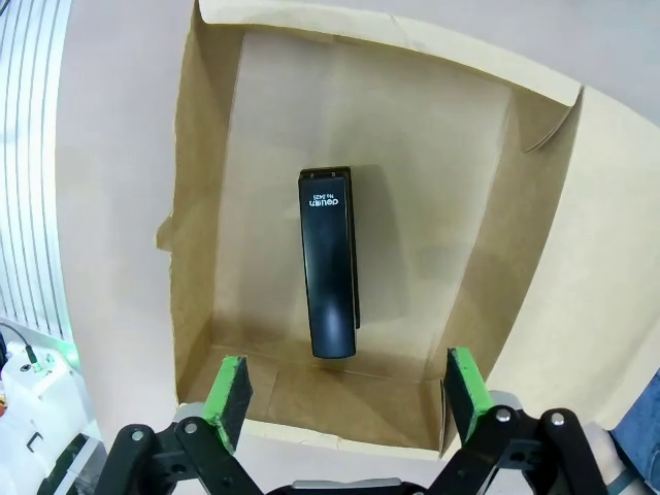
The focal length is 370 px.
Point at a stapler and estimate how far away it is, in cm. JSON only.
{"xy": [330, 262], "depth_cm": 21.7}
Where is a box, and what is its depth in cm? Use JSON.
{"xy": [206, 206], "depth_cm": 22.3}
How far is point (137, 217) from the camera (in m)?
0.258
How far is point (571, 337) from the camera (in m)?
0.183
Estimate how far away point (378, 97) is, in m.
0.219
